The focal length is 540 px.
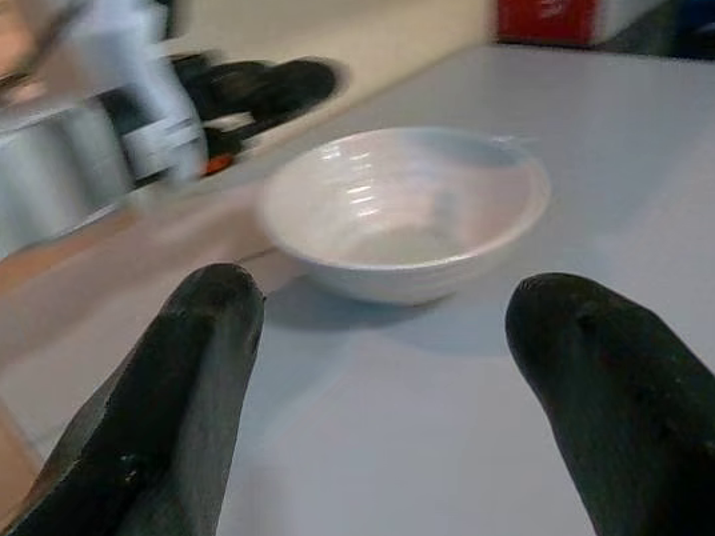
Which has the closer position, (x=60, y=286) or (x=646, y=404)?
(x=646, y=404)

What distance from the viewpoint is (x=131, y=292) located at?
13.80 inches

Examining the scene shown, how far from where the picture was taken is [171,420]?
0.06m

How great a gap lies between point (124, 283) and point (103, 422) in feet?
1.07

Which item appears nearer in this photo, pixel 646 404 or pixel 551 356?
pixel 646 404

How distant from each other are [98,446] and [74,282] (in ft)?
1.16

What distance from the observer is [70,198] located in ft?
0.70

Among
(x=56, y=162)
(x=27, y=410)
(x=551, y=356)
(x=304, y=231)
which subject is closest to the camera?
(x=551, y=356)

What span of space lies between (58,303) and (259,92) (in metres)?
0.20

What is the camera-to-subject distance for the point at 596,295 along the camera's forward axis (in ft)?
0.27

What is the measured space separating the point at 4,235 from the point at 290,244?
129 millimetres

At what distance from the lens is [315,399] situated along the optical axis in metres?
0.26

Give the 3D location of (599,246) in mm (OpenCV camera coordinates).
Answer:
(146, -14, 329)

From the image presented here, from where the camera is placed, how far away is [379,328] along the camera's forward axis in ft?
0.96

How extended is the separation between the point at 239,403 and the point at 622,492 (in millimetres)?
56

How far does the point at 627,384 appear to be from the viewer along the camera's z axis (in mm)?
69

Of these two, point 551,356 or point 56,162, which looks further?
point 56,162

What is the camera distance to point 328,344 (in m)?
0.29

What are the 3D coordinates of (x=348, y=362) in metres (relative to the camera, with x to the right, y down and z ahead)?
(-0.004, 0.048, 0.278)

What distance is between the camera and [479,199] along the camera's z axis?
13.65 inches

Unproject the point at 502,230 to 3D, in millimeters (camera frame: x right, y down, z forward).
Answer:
(86, -23, 323)

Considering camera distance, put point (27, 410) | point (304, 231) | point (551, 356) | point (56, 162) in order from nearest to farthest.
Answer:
1. point (551, 356)
2. point (56, 162)
3. point (27, 410)
4. point (304, 231)

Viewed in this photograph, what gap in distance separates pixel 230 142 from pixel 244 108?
1.8cm
